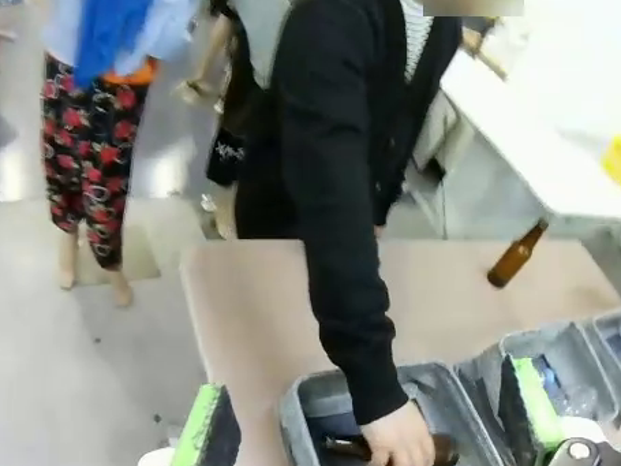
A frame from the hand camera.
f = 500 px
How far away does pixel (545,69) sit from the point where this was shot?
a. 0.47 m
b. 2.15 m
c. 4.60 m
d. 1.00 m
b
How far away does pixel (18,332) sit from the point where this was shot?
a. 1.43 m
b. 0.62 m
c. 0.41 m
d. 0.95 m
a
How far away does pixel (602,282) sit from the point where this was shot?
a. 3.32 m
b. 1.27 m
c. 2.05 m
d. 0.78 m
b
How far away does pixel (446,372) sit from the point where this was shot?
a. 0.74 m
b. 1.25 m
a
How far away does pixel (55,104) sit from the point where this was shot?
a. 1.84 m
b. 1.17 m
b
